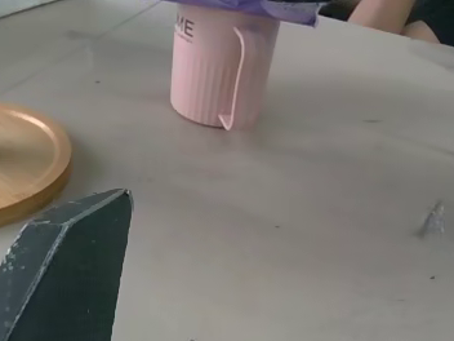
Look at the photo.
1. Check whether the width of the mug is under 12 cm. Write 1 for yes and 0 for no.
1
